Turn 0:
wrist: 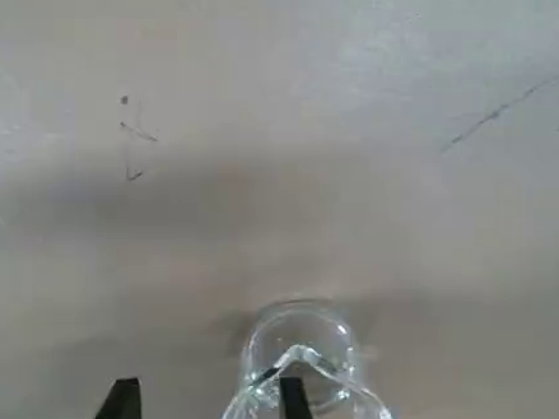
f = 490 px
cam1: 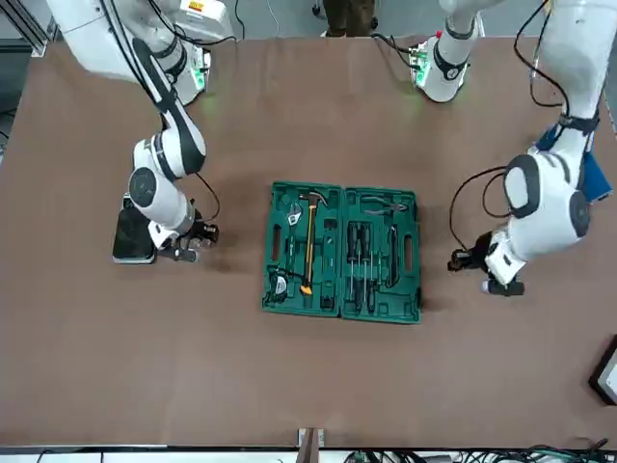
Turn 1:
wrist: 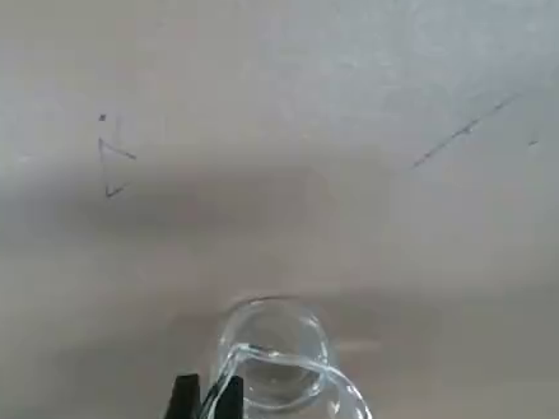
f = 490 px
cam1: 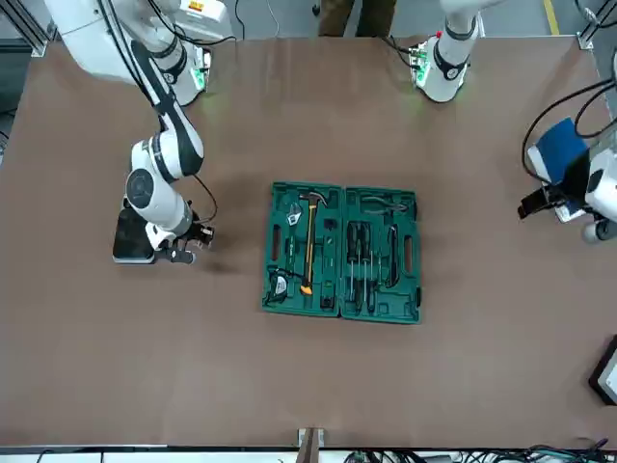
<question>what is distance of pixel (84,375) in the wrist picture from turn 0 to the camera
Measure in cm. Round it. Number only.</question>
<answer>20</answer>
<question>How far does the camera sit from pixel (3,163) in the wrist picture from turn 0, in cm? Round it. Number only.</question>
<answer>18</answer>
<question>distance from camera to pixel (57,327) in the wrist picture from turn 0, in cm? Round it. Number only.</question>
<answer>19</answer>
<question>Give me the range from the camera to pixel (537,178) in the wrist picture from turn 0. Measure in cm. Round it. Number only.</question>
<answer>18</answer>
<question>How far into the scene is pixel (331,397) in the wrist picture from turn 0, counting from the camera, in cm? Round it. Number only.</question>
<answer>20</answer>
